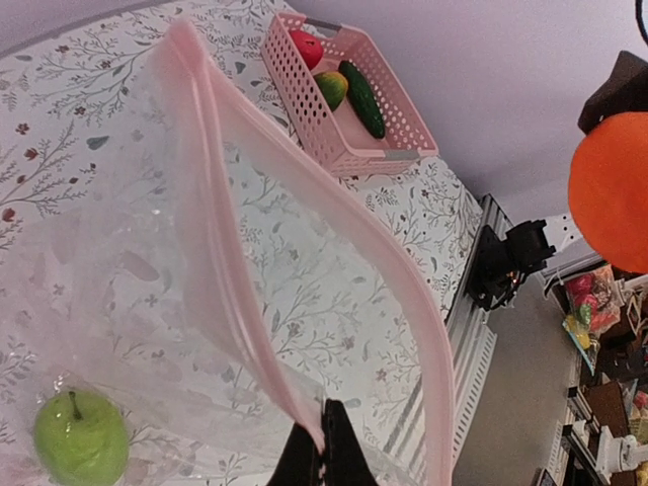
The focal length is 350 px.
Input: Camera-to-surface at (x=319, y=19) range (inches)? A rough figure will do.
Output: 20
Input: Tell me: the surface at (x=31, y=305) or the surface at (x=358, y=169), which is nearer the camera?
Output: surface at (x=31, y=305)
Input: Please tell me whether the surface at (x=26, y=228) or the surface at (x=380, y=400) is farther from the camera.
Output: surface at (x=380, y=400)
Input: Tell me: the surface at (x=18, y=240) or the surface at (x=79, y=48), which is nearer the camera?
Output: surface at (x=18, y=240)
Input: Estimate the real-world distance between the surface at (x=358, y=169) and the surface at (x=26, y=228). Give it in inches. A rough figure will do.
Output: 17
